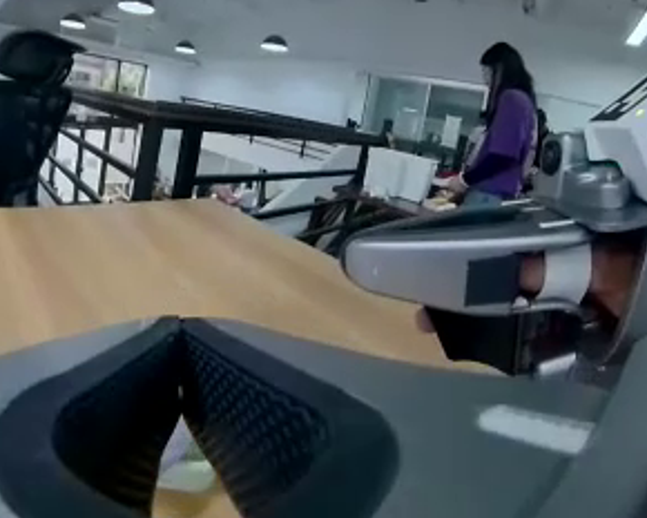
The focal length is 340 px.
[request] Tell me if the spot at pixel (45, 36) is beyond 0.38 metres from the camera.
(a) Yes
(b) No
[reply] (a)
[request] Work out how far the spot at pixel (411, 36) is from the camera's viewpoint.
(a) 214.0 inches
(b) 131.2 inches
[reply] (a)
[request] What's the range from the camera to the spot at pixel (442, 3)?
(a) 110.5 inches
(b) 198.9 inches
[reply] (b)
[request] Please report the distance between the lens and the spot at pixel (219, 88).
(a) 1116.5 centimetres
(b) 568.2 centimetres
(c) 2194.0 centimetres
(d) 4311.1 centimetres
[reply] (b)
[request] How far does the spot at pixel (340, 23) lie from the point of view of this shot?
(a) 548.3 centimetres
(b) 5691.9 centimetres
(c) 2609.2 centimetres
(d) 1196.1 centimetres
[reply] (a)
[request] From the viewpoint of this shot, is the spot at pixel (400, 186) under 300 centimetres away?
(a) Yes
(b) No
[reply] (a)
